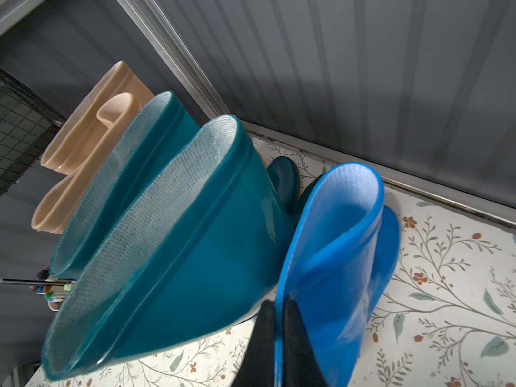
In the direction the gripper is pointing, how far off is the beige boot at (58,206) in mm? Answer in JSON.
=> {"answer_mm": 104}
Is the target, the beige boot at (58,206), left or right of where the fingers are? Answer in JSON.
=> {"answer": "left"}
